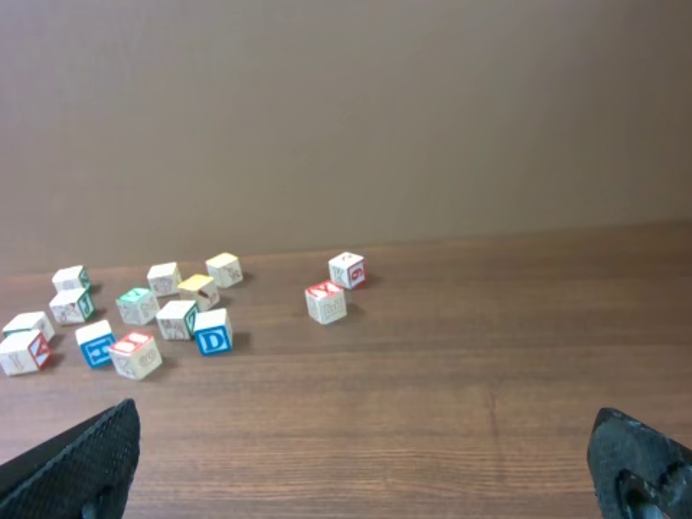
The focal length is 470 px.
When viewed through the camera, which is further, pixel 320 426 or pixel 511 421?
pixel 320 426

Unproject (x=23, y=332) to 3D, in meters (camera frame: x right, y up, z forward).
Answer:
(-0.323, -0.073, 0.478)

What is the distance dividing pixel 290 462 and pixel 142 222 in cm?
45.1

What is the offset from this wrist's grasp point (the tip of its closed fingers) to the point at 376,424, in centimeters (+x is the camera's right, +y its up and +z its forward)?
(1.9, -8.6, 24.6)

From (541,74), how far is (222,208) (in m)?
0.428

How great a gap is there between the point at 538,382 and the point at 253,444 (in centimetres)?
22.0

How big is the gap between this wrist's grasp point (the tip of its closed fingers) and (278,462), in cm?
25.6

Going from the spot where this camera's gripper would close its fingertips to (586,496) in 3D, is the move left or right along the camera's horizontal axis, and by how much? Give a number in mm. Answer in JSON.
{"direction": "right", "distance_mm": 137}

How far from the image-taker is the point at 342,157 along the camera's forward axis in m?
0.589

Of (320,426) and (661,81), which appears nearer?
(320,426)

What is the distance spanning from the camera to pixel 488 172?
58.0 centimetres

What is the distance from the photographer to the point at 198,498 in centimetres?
30.6

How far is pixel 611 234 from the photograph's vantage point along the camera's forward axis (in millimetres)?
572

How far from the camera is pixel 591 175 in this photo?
571mm

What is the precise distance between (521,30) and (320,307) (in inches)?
14.77

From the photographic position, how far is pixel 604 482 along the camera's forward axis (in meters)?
0.087

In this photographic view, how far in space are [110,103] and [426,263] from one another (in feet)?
1.424

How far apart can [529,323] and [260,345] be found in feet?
0.835

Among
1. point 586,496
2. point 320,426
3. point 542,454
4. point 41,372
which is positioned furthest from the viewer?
point 41,372

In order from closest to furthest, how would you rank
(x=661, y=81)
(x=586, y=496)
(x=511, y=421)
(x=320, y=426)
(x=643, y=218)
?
(x=586, y=496) < (x=511, y=421) < (x=320, y=426) < (x=661, y=81) < (x=643, y=218)

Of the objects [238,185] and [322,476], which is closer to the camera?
[322,476]

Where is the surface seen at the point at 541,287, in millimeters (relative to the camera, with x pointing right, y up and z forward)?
(204, -29, 480)

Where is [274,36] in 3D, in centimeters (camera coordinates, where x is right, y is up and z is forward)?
(-8.1, 25.4, 53.3)

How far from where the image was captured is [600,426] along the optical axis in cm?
9.0

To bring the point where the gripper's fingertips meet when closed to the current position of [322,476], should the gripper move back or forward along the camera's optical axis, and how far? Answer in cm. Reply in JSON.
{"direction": "forward", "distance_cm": 21.2}

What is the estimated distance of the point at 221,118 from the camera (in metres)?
0.580

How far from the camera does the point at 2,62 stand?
1.873 ft
